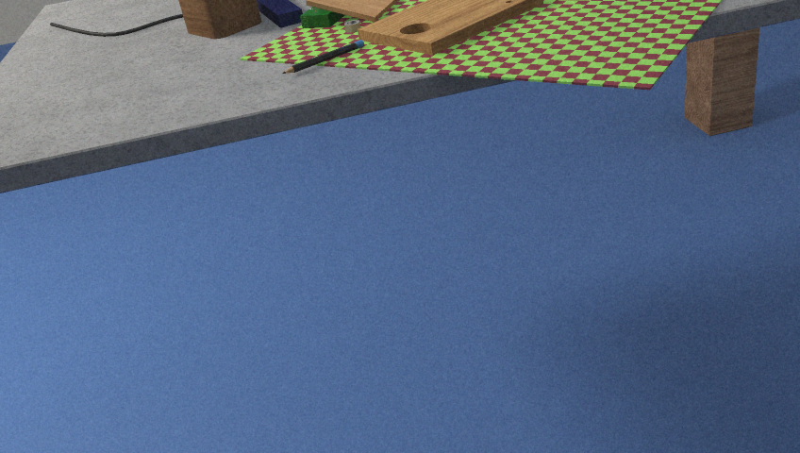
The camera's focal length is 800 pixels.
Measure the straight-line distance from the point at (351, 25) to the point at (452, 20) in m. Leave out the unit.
0.14
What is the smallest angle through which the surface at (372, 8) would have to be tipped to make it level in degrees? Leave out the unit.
16
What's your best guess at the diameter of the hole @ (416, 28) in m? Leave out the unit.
0.04
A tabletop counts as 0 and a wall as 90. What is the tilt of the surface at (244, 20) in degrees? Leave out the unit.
90
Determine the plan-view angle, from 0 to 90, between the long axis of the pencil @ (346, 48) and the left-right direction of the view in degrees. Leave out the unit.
37
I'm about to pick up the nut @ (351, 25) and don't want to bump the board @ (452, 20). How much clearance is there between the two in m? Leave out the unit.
0.03
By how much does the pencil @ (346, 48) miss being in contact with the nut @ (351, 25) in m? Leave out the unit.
0.06
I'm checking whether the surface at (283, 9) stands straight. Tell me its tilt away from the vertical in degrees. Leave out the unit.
88
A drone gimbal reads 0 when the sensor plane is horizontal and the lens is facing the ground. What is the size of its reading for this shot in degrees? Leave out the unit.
60
